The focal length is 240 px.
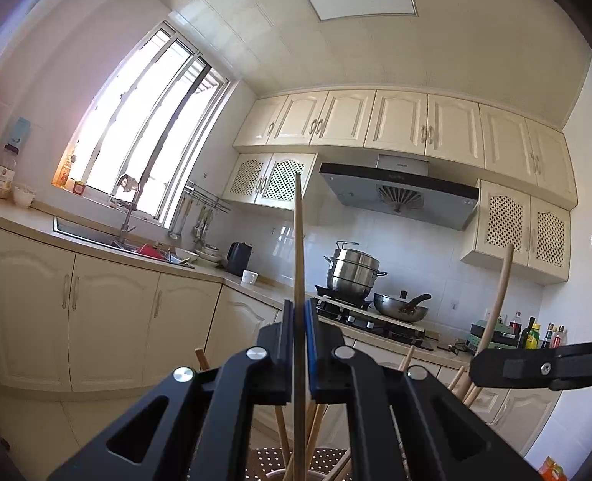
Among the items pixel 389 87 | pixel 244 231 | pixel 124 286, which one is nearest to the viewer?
pixel 124 286

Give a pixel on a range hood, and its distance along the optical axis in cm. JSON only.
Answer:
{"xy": [398, 192], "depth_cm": 120.7}

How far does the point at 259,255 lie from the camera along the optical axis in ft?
6.58

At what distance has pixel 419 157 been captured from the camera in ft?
3.84

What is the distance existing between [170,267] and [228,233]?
1.08 metres

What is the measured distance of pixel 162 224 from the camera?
1.53 m

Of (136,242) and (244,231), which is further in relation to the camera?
(244,231)

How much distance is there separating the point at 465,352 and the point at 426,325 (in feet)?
1.27

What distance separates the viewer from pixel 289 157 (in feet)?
5.62

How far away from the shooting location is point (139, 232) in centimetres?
130.5

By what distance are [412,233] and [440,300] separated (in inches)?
19.57

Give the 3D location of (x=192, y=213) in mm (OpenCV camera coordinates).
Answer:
(-801, -214, 1705)

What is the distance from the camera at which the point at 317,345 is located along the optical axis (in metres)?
0.08

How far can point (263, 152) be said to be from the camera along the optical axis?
6.030 feet

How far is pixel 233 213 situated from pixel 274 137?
0.78 m

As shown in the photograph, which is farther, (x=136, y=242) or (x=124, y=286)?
(x=136, y=242)

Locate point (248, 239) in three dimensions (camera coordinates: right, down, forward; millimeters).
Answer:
(-422, -6, 2088)

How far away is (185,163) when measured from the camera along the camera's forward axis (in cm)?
161.8
